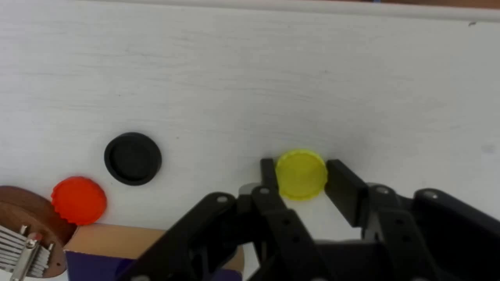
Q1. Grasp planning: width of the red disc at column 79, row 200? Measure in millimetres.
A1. approx. 32 millimetres

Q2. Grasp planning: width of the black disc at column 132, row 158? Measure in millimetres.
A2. approx. 32 millimetres

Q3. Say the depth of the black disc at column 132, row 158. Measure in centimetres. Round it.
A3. approx. 17 centimetres

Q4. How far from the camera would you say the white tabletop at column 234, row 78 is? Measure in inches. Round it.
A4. approx. 6 inches

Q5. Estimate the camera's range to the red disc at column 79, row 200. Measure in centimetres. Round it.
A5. approx. 18 centimetres

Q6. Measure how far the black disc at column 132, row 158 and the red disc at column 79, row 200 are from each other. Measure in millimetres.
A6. approx. 47 millimetres

